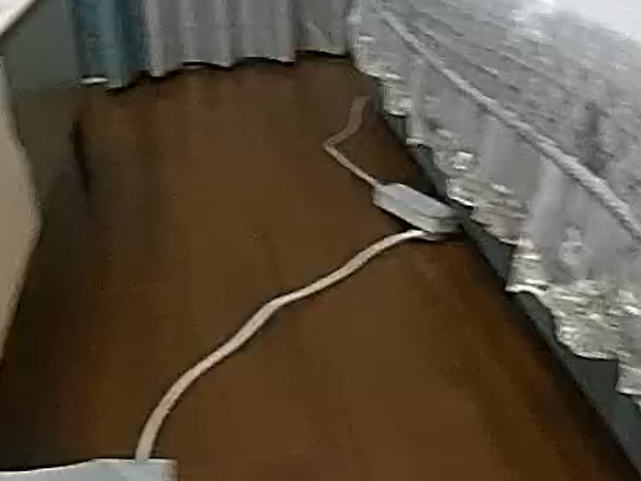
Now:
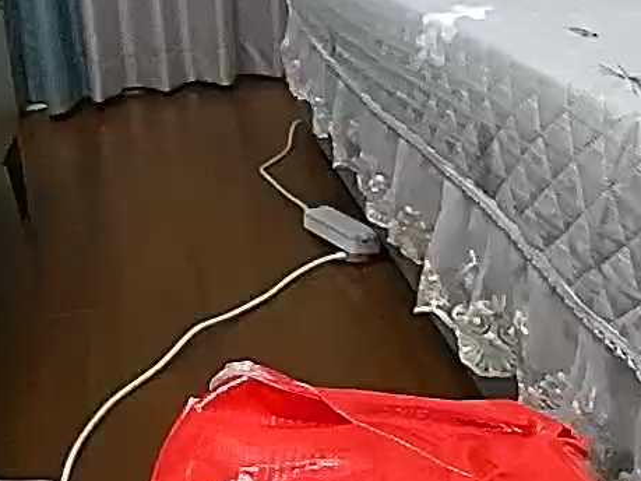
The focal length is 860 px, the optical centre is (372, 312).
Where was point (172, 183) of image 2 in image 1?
[237, 159]
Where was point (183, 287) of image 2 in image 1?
[256, 263]
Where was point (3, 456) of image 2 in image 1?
[73, 434]
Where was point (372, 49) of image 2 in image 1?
[459, 25]
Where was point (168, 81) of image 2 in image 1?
[228, 57]
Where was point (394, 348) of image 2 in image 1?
[475, 328]
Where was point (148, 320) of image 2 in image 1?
[222, 296]
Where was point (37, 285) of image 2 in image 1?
[103, 259]
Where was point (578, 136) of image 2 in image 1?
out of view
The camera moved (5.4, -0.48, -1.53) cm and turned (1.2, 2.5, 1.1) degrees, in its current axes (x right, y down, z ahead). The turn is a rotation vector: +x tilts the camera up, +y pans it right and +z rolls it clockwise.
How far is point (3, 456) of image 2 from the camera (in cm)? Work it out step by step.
Same point in image 1: (73, 434)
Lens distortion: too large to triangulate
Depth ≈ 87.8 cm
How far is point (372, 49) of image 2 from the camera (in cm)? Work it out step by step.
Same point in image 1: (459, 25)
Lens distortion: too large to triangulate
Depth ≈ 100.2 cm
